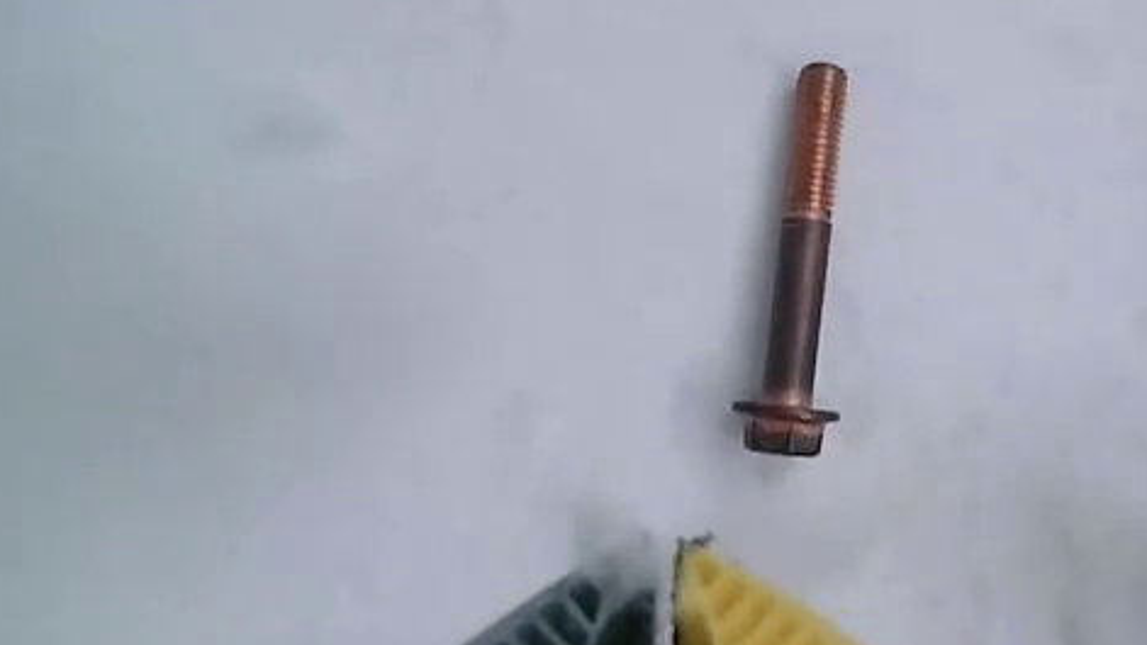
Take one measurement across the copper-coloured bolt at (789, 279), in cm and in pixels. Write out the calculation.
Real span ≈ 7.3 cm
Edge pixels: (784, 453), (795, 86)
Apparent span = √((795 − 784)² + (453 − 86)²) = 367 px
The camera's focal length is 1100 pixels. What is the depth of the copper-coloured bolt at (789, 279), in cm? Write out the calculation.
Distance from the camera = focal length × real span / apparent span = 1100 × 7.3 / 367 = 21.9 cm
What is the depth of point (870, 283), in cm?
22.0
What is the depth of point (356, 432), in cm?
21.9
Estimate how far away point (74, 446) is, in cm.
21.9
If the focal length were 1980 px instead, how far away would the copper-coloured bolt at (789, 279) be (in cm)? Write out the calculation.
Distance from the camera = focal length × real span / apparent span = 1980 × 7.3 / 367 = 39.4 cm
